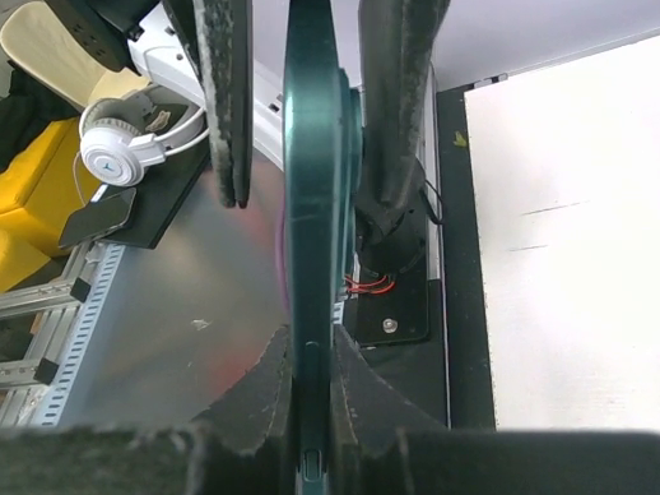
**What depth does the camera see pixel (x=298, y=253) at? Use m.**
About 0.076 m

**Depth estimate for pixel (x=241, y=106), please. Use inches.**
About 3.1 in

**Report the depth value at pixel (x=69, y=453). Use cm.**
About 3.2 cm

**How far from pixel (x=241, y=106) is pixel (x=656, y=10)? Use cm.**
About 71.4 cm

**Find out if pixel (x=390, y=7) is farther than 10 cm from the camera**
No

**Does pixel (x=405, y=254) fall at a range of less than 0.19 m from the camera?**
No

